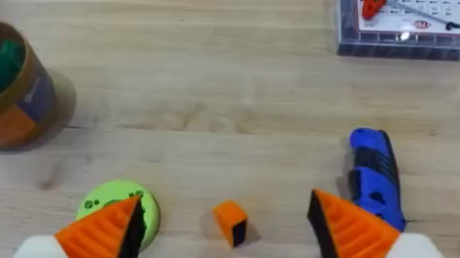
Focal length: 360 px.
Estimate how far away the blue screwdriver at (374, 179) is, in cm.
37.5
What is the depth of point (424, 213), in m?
0.401
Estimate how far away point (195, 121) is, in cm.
46.3
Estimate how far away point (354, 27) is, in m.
0.470
